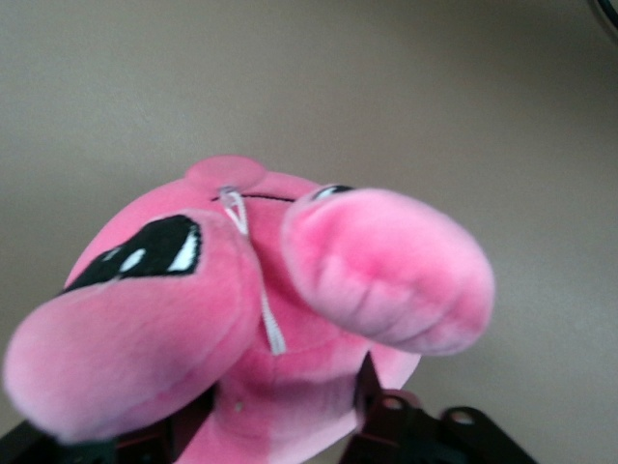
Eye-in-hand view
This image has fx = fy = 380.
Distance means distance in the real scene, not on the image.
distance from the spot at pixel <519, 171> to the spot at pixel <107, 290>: 269 mm
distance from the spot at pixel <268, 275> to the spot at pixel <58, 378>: 78 mm
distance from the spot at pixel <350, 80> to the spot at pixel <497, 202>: 136 mm
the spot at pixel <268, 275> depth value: 153 mm
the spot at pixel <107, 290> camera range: 110 mm
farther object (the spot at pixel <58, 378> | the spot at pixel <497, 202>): the spot at pixel <497, 202>
